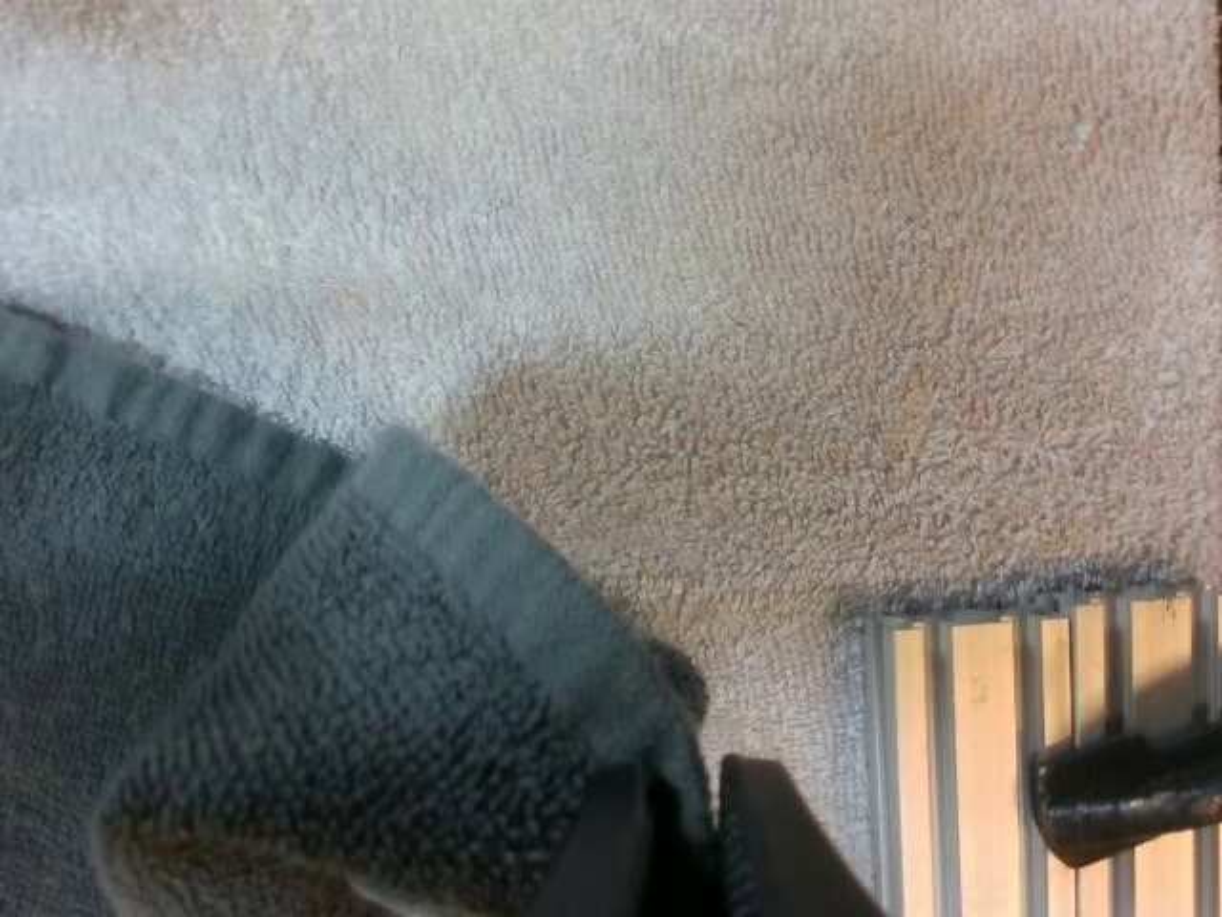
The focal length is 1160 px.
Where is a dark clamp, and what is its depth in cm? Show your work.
Pixel: (1129, 788)
Opposite edges: (1122, 736), (1139, 843)
Span in pixels = sqrt((1139 - 1122)**2 + (843 - 736)**2) = 108 px
Actual span ~ 2.1 cm
Distance = focal length * actual span / span in pixels = 1160 * 2.1 / 108 = 22.6 cm
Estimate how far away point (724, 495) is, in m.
0.239
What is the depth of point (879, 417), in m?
0.240
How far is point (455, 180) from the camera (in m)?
0.228
